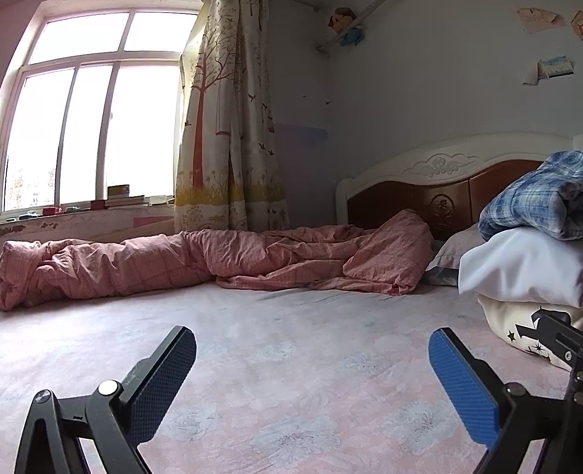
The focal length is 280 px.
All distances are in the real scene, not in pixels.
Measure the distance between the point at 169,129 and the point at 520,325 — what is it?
1724 millimetres

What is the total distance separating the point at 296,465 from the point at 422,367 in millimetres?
214

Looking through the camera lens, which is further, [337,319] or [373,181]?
[373,181]

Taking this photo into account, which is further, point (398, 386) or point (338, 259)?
point (338, 259)

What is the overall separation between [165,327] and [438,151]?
1.256 m

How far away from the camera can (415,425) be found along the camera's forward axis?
0.626 ft

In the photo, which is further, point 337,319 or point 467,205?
point 467,205

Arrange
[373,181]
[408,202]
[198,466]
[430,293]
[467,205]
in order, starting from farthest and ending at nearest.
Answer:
1. [373,181]
2. [408,202]
3. [467,205]
4. [430,293]
5. [198,466]

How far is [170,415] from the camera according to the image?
23.3 cm

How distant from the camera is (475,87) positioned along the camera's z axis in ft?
2.957

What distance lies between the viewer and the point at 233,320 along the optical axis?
0.573 metres

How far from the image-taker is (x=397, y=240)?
0.807m

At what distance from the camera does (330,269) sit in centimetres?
85.8

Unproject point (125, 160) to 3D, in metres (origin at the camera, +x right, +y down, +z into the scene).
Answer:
(-0.935, -0.433, 1.303)

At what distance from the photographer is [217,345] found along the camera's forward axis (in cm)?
44.8

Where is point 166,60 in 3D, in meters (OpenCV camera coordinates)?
(-0.810, -1.119, 1.357)

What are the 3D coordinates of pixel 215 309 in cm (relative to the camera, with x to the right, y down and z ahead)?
(-19.7, 18.3, 67.6)

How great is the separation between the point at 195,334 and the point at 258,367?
20.5cm

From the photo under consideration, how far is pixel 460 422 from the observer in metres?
0.173

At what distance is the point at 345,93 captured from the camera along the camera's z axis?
65.72 inches

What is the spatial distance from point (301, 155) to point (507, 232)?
1.461 metres

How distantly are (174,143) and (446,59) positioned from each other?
1.531 metres

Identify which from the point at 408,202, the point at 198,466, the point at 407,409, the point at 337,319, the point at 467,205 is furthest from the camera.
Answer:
the point at 408,202
